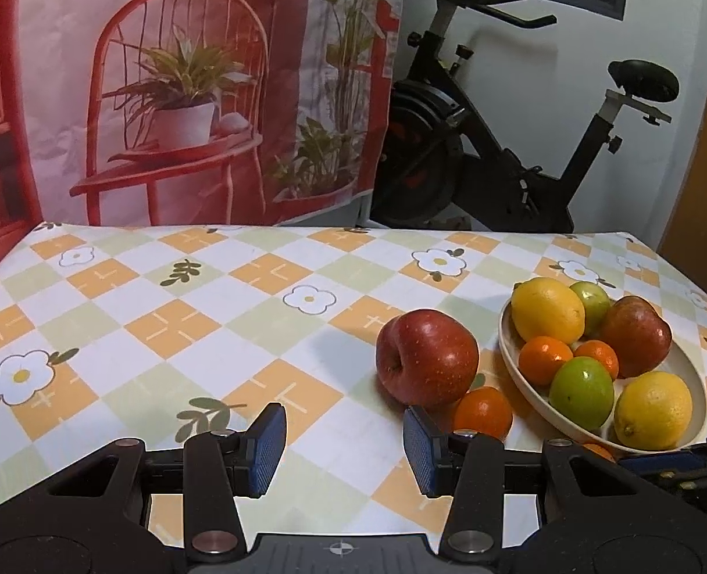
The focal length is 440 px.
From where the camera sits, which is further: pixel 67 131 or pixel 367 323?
pixel 67 131

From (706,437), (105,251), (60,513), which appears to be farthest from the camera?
(105,251)

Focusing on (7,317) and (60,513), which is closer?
(60,513)

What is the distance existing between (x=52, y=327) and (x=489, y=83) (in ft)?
5.07

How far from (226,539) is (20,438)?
0.23 m

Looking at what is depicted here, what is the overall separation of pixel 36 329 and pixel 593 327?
1.515 ft

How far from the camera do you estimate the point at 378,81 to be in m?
1.18

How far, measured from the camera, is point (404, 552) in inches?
2.21

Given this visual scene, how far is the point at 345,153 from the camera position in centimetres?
120.9

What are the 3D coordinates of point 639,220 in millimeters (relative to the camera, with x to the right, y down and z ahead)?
(990, -244, 1257)

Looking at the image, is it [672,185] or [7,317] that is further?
[672,185]

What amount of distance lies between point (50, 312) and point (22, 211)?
15.50 inches

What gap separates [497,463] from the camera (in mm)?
85

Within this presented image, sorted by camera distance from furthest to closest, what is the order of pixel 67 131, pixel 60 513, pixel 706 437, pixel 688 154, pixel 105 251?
pixel 688 154 → pixel 67 131 → pixel 105 251 → pixel 706 437 → pixel 60 513

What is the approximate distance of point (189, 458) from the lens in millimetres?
85

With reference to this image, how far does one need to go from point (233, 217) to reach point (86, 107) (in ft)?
1.47

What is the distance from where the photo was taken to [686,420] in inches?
8.35

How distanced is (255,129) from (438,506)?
887 millimetres

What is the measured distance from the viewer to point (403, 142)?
1372 mm

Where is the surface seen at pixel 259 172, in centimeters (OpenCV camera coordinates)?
(-21.9, -26.9, 97.7)

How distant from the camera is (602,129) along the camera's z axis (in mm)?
1008

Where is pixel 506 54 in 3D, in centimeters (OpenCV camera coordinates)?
(54.4, -83.0, 131.9)

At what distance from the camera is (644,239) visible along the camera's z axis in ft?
4.15
